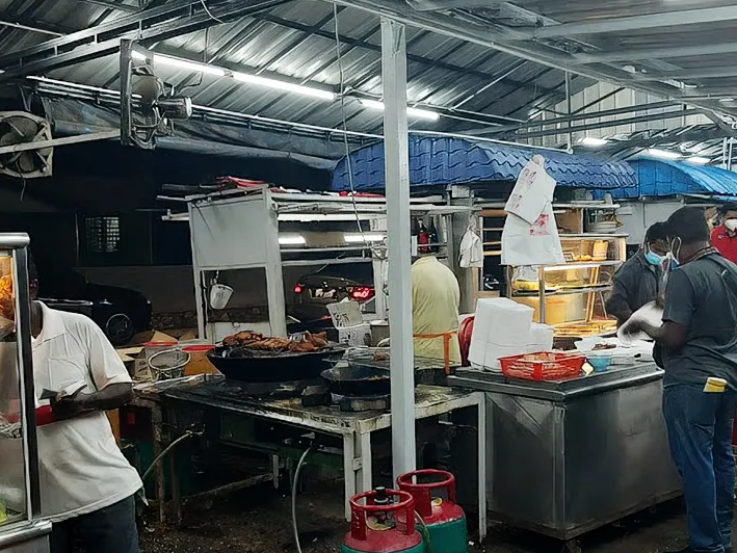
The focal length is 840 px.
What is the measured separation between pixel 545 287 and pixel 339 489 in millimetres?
4743

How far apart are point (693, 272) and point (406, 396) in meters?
1.57

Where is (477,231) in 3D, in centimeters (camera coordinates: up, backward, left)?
(53, -996, -130)

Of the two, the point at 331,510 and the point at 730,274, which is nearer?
the point at 730,274

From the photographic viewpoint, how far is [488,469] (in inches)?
187

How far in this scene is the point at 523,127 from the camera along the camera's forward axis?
13.0m

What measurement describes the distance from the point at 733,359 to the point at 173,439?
10.8ft

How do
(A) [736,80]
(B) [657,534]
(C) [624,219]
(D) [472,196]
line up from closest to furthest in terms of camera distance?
(B) [657,534]
(A) [736,80]
(D) [472,196]
(C) [624,219]

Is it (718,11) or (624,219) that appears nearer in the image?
(718,11)

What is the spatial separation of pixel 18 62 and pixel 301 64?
319 centimetres

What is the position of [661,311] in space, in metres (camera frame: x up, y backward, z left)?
(-0.21, -5.12, -1.82)

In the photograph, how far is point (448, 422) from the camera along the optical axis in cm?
482

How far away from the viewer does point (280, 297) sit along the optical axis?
7.11 m

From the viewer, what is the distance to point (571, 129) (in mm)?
12428

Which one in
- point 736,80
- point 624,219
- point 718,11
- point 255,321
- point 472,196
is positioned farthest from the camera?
point 624,219

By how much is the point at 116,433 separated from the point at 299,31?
554 centimetres

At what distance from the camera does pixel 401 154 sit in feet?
13.5

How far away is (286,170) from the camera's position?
10.8 meters

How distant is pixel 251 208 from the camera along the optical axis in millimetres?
7374

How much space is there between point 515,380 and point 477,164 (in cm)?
571

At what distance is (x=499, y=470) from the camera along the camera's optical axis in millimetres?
4690

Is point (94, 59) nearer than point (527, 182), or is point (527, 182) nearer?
point (527, 182)

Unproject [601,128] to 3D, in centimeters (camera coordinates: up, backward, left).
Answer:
(231, -1304, -363)
